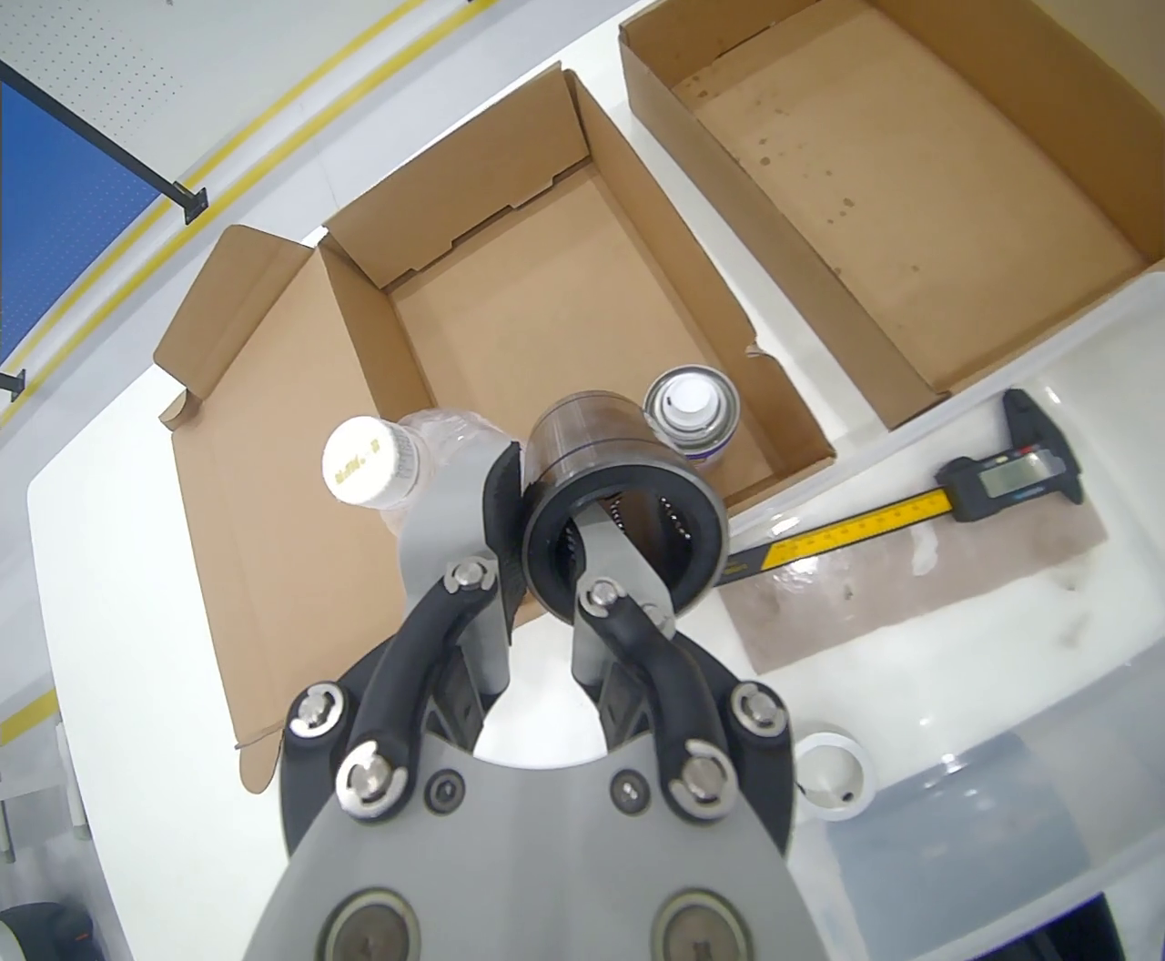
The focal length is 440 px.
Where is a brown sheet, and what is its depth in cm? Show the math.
Position in the image: (910, 581)
Opposite edges: (901, 531), (930, 611)
Span in pixels = √((930 − 901)² + (611 − 531)²) = 85 px
True span ≈ 4.9 cm
Depth = focal length × true span / span in pixels = 440 × 4.9 / 85 = 25.4 cm
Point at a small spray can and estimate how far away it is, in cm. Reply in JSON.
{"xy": [693, 409], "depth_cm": 18.1}
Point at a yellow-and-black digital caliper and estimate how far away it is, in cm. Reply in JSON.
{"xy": [910, 512], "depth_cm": 24.3}
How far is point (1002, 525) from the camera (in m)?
0.236
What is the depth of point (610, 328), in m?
0.317
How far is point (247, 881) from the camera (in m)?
0.343
